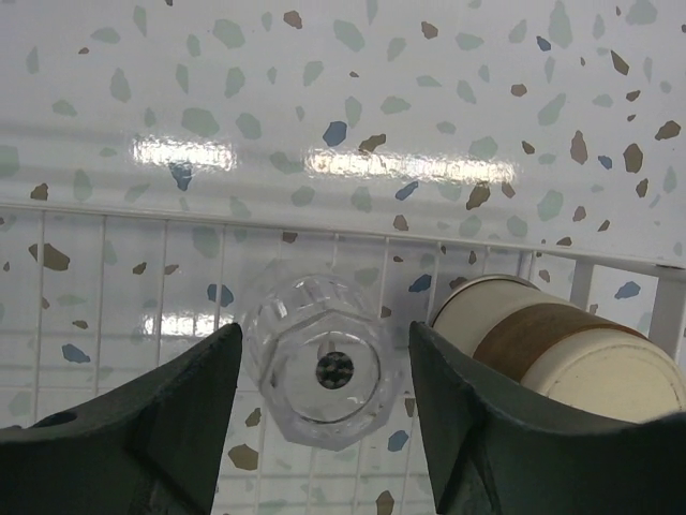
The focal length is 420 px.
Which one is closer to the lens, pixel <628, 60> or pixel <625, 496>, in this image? pixel <625, 496>
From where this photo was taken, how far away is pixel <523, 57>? 25.2 centimetres
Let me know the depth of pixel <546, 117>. 25.9 centimetres
